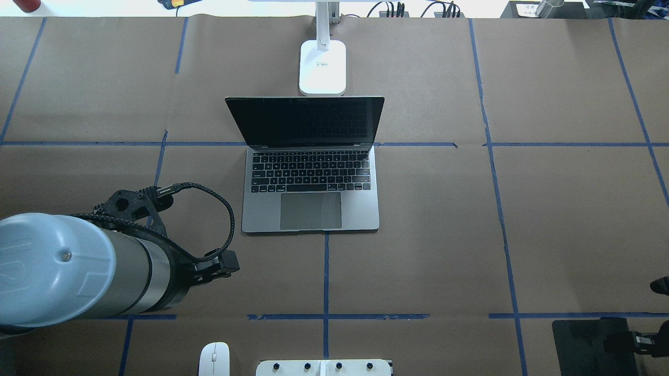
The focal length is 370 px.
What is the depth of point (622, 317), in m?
0.75
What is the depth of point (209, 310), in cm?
76.0
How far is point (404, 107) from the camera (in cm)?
93.7
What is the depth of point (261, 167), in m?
0.86
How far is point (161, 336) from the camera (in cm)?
73.8
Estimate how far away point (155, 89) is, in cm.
94.4
